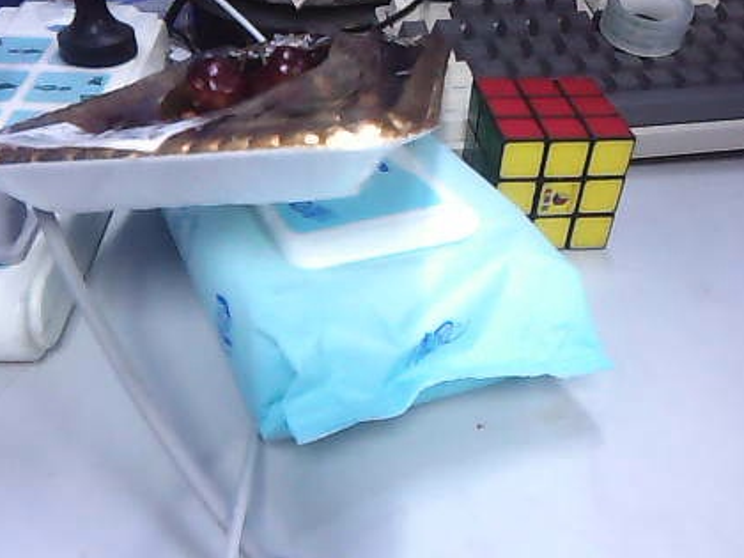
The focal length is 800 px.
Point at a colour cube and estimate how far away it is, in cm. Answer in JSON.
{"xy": [550, 140], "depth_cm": 31.7}
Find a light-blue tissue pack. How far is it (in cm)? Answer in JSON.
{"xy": [333, 348], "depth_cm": 24.5}
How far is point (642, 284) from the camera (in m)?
0.334
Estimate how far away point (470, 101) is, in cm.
36.7
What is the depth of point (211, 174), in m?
0.218
